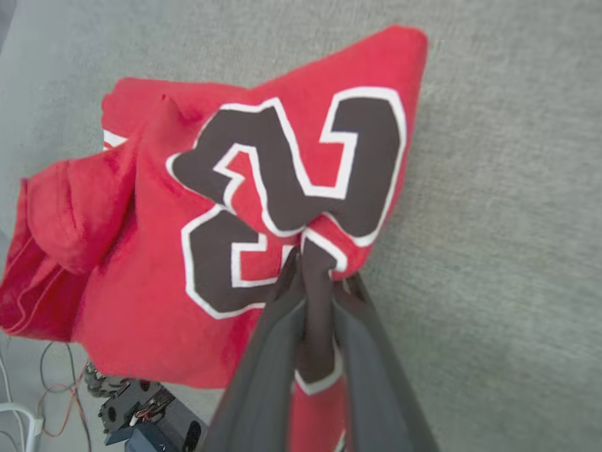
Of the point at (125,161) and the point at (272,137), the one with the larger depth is the point at (125,161).
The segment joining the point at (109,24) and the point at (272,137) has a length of 24 cm.
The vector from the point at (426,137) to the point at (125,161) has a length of 14 cm.
